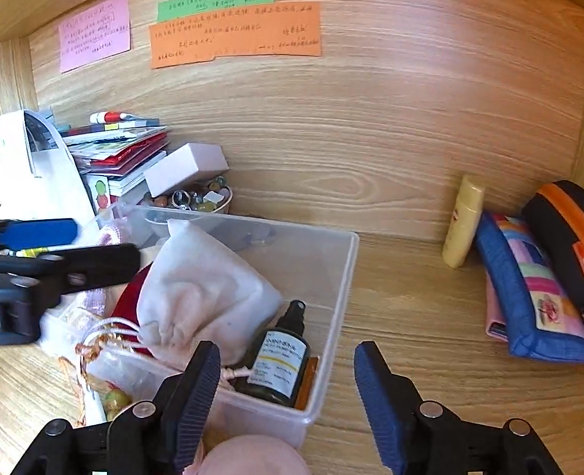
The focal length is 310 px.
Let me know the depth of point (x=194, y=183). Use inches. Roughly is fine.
about 14 in
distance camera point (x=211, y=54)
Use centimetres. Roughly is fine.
about 31 cm
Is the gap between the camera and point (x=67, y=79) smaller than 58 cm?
yes
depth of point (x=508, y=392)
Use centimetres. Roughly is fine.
about 19 cm
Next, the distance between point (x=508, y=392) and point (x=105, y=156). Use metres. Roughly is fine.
about 0.43 m
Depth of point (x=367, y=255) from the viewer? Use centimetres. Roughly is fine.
about 35 cm
